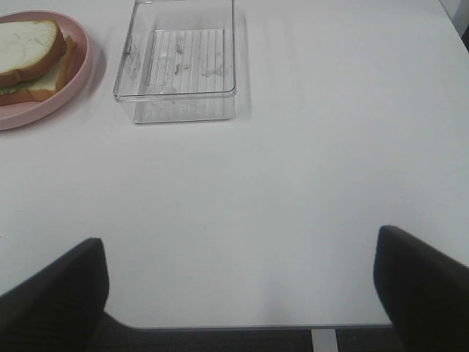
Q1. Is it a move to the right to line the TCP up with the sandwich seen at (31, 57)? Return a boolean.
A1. false

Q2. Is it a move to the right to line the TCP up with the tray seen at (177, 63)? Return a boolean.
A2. false

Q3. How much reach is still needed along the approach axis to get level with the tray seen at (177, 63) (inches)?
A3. Around 15.7 in forward.

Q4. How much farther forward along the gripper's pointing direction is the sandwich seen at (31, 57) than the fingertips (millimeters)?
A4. Looks like 344 mm.

